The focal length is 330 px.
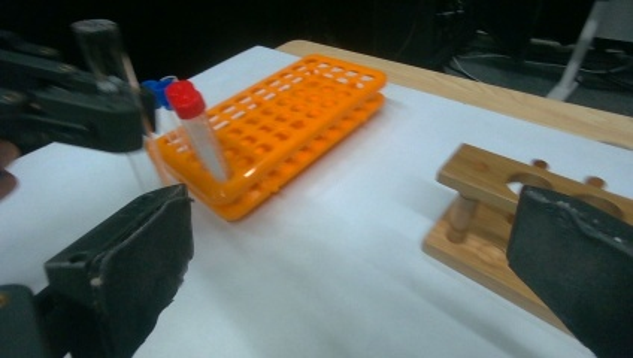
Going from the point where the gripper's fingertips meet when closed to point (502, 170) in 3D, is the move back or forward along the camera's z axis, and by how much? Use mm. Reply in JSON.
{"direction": "forward", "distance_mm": 73}

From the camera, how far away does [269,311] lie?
0.758ft

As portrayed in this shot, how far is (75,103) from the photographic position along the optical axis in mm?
135

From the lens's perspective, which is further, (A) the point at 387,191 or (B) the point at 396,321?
(A) the point at 387,191

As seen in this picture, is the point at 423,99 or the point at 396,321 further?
the point at 423,99

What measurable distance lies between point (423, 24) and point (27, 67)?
1.567 metres

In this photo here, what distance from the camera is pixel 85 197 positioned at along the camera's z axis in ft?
1.133

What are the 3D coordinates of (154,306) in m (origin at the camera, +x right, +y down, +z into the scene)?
(-0.035, 0.027, 0.069)

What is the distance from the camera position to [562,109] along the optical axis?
0.391m

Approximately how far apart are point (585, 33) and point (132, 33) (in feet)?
5.435

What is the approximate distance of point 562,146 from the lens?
31.7 centimetres

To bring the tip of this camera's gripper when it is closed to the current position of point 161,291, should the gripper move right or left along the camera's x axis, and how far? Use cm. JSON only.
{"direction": "left", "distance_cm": 4.3}

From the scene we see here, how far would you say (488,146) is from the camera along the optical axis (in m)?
0.328

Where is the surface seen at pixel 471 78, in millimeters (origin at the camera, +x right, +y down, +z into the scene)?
(800, -521, 1654)

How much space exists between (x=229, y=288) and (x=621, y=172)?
351 millimetres

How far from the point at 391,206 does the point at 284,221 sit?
3.80 inches

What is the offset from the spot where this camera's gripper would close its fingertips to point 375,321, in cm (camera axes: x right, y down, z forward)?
(3.1, 8.7, 10.4)

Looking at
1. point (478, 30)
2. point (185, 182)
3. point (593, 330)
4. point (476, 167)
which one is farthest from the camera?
point (478, 30)

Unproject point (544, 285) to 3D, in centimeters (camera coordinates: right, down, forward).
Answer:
(5.5, 2.5, 7.7)

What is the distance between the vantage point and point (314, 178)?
0.326 metres

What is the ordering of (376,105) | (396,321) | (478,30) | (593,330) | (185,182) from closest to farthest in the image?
(593,330) < (396,321) < (185,182) < (376,105) < (478,30)

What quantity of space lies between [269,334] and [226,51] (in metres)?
1.289

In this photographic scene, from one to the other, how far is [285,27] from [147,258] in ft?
5.356

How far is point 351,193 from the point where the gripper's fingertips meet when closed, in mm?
195

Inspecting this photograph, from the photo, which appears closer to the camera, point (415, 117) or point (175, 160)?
point (175, 160)

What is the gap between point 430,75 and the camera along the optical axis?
1.614ft

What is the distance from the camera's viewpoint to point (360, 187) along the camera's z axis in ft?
1.016
